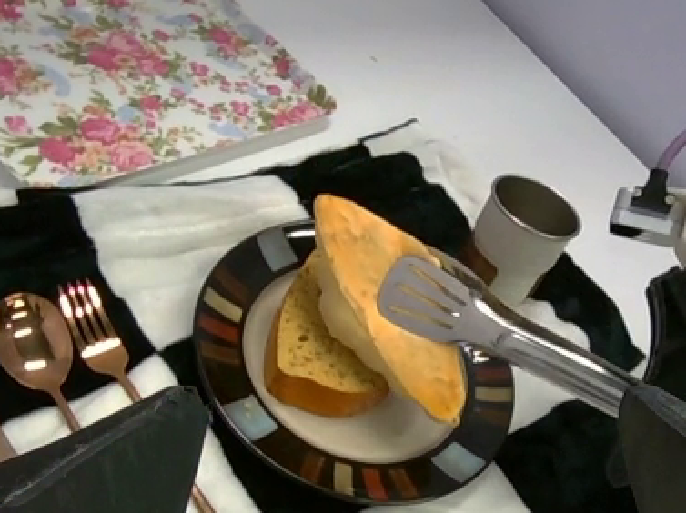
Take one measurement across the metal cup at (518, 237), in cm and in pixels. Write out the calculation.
Physical span ≈ 7.1 cm
Edge pixels: (482, 210), (554, 265)
Apparent span = √((554 - 482)² + (265 - 210)²) = 91 px
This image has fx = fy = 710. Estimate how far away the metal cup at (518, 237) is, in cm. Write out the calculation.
Distance from the camera = focal length · physical span / apparent span = 710 · 7.1 / 91 = 55.4 cm
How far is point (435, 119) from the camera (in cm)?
73.7
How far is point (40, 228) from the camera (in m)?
0.435
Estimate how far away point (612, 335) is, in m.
0.603
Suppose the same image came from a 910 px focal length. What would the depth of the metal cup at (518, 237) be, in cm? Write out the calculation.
Distance from the camera = focal length · physical span / apparent span = 910 · 7.1 / 91 = 71.0 cm
